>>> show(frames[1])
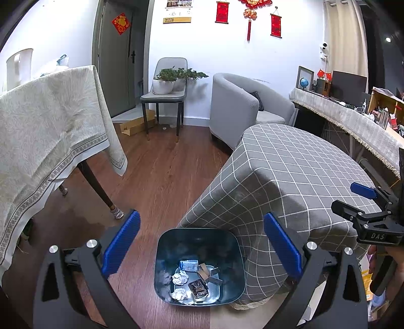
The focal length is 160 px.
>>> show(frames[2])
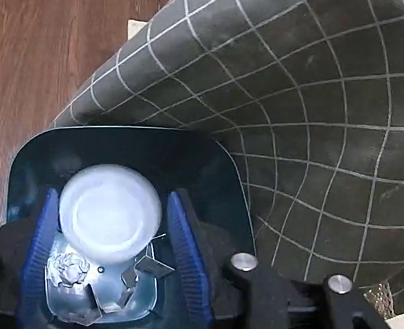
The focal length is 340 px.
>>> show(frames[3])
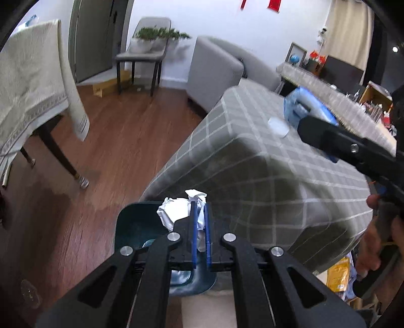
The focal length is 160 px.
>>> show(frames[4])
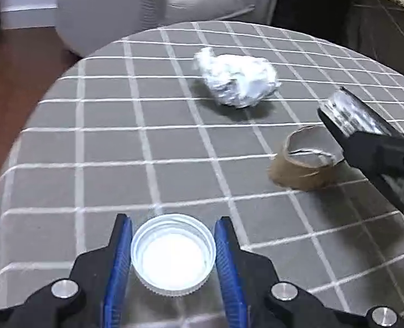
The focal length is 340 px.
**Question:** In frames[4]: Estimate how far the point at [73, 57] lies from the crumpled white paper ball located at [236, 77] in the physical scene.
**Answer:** 121 cm or so.

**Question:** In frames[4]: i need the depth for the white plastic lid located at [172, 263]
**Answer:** Roughly 12 cm from the viewpoint.

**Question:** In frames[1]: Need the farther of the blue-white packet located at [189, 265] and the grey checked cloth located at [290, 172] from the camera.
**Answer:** It would be the blue-white packet.

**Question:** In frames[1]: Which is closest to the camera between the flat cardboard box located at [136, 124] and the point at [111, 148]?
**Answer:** The point at [111, 148] is closer.

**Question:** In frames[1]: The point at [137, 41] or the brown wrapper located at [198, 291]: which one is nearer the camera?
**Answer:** The brown wrapper located at [198, 291] is in front.

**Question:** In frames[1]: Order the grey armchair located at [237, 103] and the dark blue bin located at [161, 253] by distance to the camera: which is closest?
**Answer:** The dark blue bin is in front.

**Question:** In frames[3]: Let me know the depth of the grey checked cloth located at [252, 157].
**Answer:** Looks like 19 cm.

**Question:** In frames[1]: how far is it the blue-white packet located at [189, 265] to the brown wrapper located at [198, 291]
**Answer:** I'd say 11 cm.

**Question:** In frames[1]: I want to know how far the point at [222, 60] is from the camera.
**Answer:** Close to 138 cm.

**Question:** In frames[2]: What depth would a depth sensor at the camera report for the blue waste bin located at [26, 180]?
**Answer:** Roughly 29 cm.

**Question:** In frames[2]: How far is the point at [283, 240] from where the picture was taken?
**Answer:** The depth is 28 cm.

